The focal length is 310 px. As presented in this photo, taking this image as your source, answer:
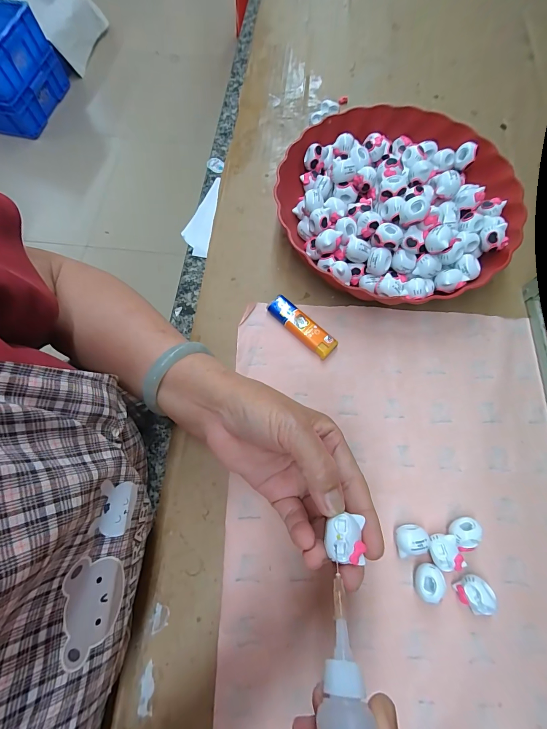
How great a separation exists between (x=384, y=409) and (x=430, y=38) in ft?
1.81

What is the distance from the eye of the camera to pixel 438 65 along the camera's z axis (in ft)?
1.42

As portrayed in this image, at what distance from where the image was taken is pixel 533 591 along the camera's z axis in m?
0.25

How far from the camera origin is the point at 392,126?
36.0cm

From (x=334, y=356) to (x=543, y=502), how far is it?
0.713ft

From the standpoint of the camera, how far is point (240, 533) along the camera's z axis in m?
0.26

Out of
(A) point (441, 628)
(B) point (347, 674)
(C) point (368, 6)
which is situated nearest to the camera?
(B) point (347, 674)

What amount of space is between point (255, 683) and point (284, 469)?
16.3 cm

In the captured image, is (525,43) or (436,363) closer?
(436,363)

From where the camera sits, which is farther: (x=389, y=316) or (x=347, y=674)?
(x=389, y=316)

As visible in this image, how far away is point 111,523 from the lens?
0.635ft

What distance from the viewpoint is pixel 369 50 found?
0.47 m

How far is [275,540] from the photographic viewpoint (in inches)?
10.14

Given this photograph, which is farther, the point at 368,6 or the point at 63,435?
the point at 368,6

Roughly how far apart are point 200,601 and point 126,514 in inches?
4.27

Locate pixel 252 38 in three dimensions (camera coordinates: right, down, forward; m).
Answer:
(-0.033, -0.506, 0.481)

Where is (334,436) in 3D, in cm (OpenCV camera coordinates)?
(4.2, 5.0, 21.2)

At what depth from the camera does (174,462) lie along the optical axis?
0.28 meters

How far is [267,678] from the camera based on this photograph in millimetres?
230

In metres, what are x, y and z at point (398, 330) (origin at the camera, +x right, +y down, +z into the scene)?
(0.128, -0.035, 0.317)

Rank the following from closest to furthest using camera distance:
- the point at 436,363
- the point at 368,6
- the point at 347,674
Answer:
the point at 347,674 < the point at 436,363 < the point at 368,6

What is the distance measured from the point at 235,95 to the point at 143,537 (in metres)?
0.56

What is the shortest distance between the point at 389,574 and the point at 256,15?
2.551ft
